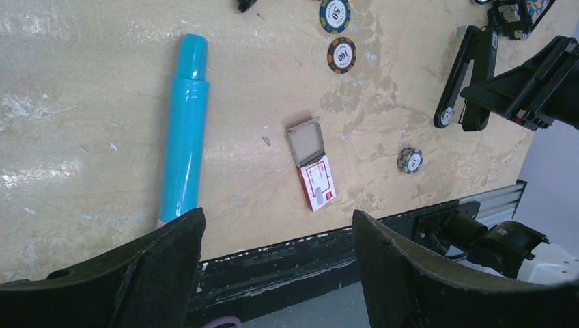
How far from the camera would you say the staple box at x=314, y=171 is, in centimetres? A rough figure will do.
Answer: About 36 centimetres
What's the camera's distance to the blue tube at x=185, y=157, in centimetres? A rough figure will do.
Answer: About 26 centimetres
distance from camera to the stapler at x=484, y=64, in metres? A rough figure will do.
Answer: About 0.41 metres
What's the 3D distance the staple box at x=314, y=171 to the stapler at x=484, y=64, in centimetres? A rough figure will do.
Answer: About 29 centimetres
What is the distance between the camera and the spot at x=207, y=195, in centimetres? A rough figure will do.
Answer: About 31 centimetres
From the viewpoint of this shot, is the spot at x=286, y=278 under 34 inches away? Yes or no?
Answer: Yes
